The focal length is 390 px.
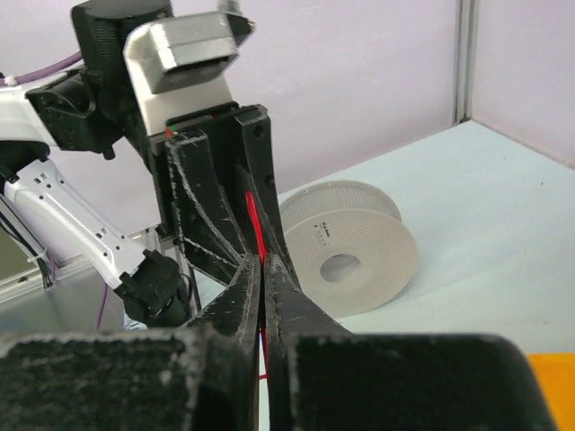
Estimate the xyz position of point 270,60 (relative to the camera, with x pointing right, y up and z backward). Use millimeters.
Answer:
(-34, 302, -751)

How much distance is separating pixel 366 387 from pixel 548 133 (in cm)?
88.8

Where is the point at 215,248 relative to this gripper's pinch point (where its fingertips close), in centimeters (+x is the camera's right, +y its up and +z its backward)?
(-3.8, -0.4, -10.1)

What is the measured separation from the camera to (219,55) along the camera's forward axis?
18.9 centimetres

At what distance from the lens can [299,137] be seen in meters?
0.86

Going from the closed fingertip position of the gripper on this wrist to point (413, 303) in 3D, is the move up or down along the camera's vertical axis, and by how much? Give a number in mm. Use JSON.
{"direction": "down", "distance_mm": 109}

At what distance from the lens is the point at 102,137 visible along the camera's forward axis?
30.6 centimetres

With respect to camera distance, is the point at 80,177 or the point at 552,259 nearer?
the point at 552,259

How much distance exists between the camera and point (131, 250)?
52.3 cm

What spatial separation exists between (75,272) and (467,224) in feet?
2.54

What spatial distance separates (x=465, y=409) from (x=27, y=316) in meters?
0.89

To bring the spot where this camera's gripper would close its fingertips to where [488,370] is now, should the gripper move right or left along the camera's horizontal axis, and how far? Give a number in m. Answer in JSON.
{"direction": "right", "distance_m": 0.026}

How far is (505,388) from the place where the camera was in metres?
0.03

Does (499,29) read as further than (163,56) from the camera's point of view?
Yes

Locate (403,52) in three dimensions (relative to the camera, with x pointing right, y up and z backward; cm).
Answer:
(24.6, 34.7, -83.5)

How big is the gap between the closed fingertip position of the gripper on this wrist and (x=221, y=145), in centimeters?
11.1

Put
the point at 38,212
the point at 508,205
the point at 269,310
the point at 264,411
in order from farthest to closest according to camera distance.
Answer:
the point at 508,205 > the point at 38,212 > the point at 269,310 > the point at 264,411

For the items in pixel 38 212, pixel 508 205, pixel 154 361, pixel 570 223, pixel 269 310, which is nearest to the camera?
pixel 154 361

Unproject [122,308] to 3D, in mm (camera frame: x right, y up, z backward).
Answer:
(-300, -169, -682)

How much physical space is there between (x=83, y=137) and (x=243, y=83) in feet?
1.64

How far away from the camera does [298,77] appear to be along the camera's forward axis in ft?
2.58

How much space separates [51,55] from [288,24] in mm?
423

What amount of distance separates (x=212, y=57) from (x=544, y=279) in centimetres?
56.3

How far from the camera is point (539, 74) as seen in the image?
0.73 metres

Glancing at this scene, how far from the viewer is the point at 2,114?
1.186 ft

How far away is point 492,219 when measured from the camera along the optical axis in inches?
26.09

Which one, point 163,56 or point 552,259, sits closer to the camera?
point 163,56
